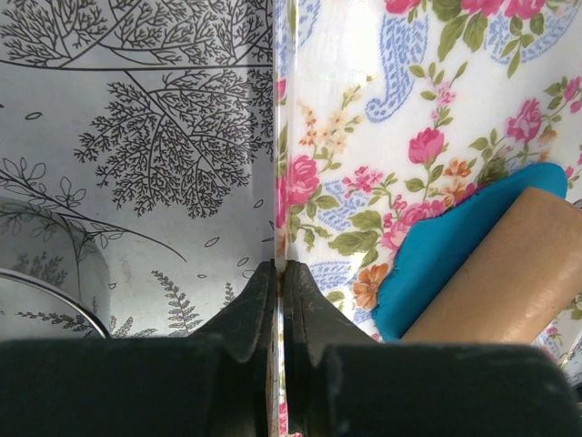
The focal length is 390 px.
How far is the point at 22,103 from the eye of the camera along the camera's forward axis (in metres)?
0.099

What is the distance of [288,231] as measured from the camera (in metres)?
0.145

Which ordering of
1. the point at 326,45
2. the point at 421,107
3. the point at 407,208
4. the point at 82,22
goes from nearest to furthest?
1. the point at 82,22
2. the point at 326,45
3. the point at 421,107
4. the point at 407,208

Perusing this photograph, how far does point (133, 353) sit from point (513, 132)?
0.174m

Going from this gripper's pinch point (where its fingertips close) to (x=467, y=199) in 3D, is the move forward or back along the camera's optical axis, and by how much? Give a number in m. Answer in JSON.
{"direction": "forward", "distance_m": 0.021}

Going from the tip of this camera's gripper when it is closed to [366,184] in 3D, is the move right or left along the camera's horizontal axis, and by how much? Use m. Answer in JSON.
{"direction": "right", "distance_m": 0.030}

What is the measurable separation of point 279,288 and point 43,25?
0.091 meters

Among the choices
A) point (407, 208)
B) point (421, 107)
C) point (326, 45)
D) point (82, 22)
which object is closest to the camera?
point (82, 22)

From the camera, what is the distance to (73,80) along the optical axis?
10.1cm

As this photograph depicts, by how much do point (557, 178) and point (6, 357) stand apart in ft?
0.698

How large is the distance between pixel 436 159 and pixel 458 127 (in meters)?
0.014

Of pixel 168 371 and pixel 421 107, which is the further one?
pixel 421 107

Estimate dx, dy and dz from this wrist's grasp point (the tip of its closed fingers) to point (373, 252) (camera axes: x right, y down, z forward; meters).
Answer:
(0.037, -0.006, 0.017)

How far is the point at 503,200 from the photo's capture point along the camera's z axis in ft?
0.573

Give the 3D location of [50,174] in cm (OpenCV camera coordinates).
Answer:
(-6.8, -1.2, 10.9)

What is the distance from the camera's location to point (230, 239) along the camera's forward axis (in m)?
0.142

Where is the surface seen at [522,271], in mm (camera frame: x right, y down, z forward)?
(94, 22, 157)

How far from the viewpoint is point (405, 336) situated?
0.189 m

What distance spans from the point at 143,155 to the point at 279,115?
0.043 meters

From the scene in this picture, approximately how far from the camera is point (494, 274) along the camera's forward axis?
0.163m

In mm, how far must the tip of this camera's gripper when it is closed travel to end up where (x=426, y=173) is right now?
68

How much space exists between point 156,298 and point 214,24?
0.094 metres

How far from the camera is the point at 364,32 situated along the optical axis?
0.120 metres

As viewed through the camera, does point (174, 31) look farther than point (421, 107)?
No

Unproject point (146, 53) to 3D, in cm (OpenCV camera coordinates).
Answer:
(-3.8, -4.4, 10.4)

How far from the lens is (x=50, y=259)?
0.355 feet

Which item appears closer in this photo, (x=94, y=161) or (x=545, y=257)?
(x=94, y=161)
